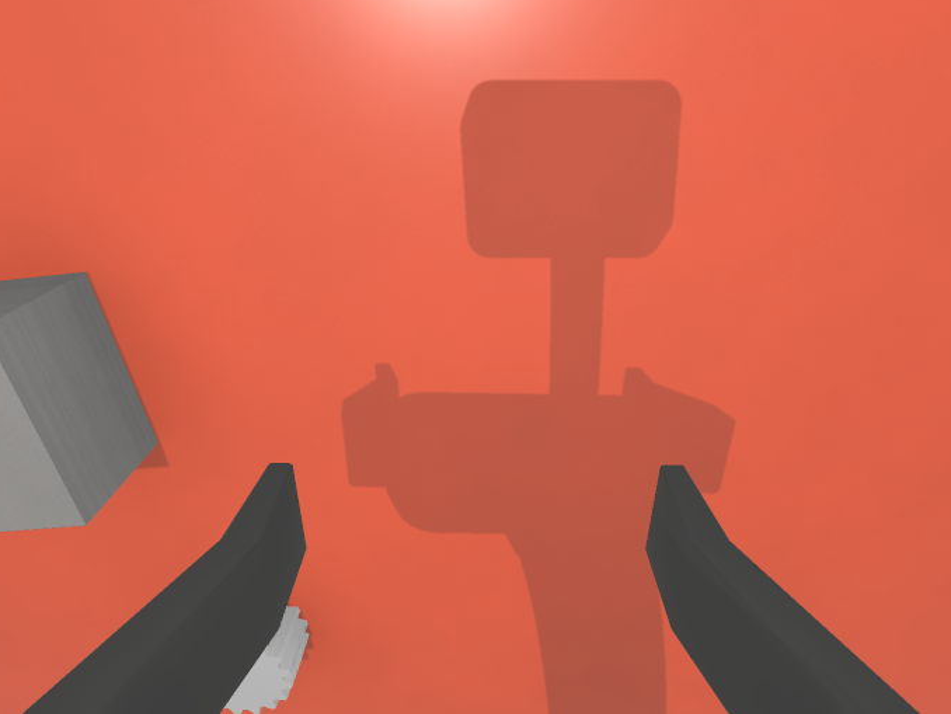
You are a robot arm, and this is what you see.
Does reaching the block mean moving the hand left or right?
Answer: left
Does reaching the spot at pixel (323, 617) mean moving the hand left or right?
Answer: left
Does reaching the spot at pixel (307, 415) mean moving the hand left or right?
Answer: left
